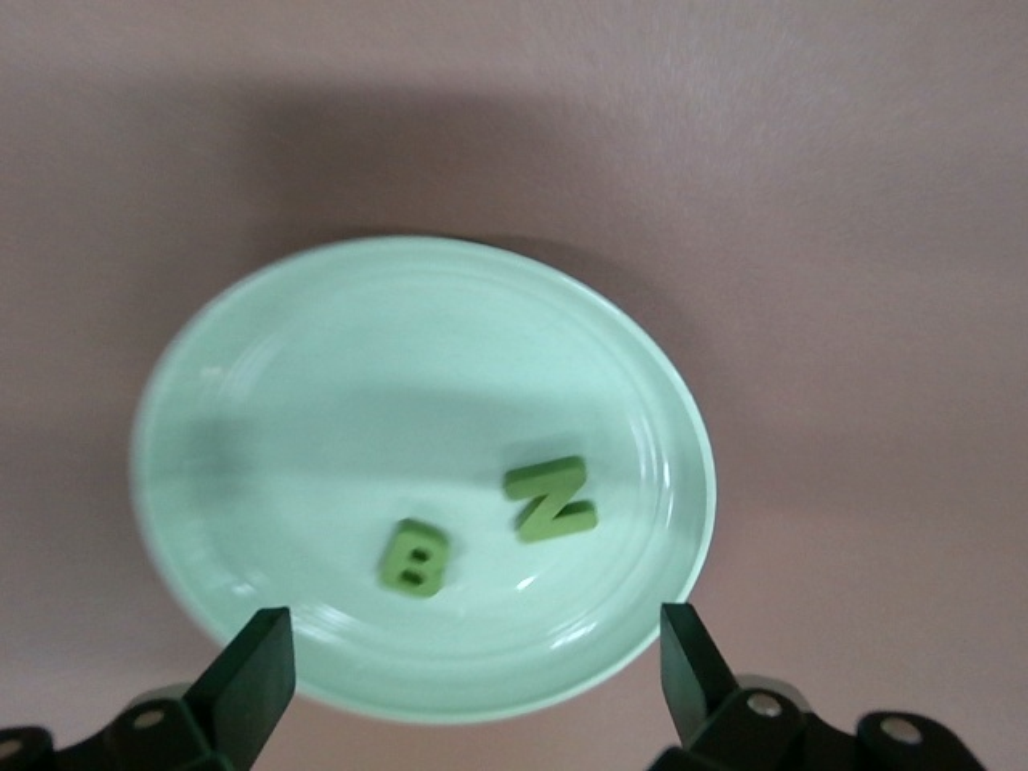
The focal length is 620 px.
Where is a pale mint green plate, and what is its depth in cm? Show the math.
Location: (323, 403)
Endpoints: (130, 481), (713, 481)
Apparent size = 713 - 130 = 583 px
Real size ≈ 19.6 cm
Distance from the camera = focal length * real size / apparent size = 620 * 19.6 / 583 = 20.8 cm
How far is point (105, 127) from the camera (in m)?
0.19
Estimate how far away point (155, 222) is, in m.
0.20
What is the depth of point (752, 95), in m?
0.18
